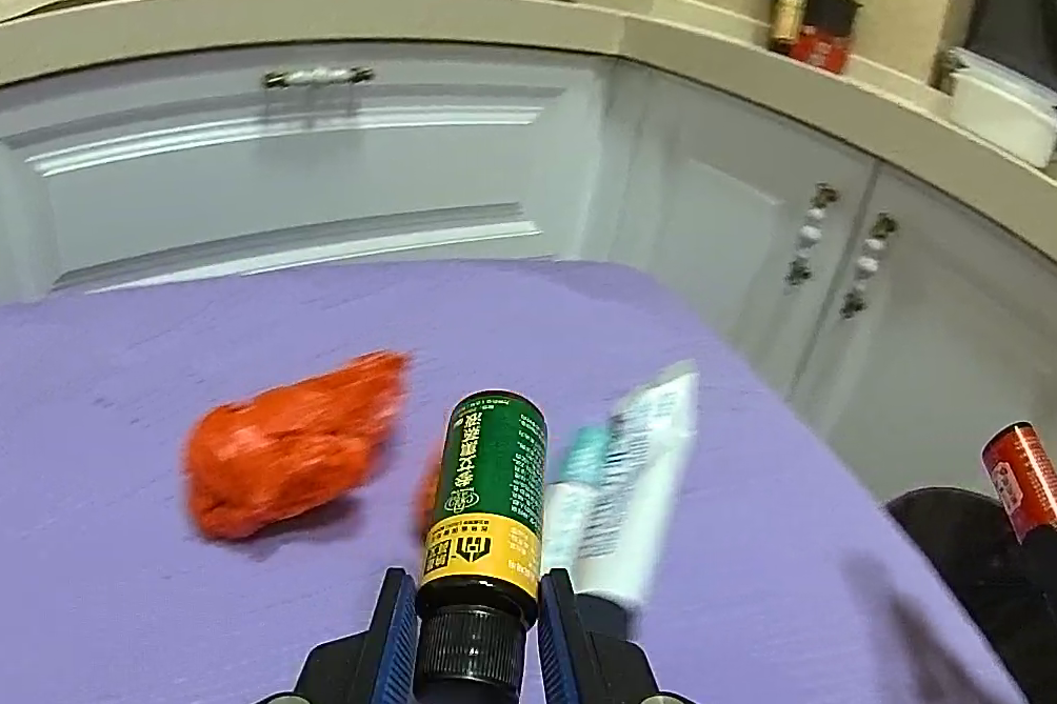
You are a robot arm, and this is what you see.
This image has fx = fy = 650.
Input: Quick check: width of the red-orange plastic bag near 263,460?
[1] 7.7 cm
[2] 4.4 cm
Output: [2] 4.4 cm
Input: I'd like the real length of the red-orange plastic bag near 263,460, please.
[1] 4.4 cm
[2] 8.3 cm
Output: [2] 8.3 cm
